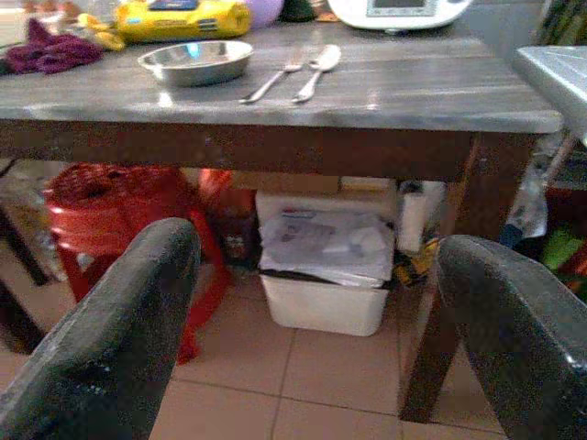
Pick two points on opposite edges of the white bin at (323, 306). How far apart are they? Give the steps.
Actual size ≈ 29.2 cm
Opposite edges: (268, 300), (381, 314)
Size in the image = √((381 - 268)² + (314 - 300)²) = 114 px
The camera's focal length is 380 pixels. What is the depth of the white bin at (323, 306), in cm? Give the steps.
Depth = focal length · actual size / size in the image = 380 · 29.2 / 114 = 97.3 cm
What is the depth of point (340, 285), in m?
0.872
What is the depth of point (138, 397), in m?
0.066
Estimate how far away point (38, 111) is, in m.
0.457
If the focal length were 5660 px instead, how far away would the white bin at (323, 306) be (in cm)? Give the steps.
Depth = focal length · actual size / size in the image = 5660 · 29.2 / 114 = 1449.8 cm
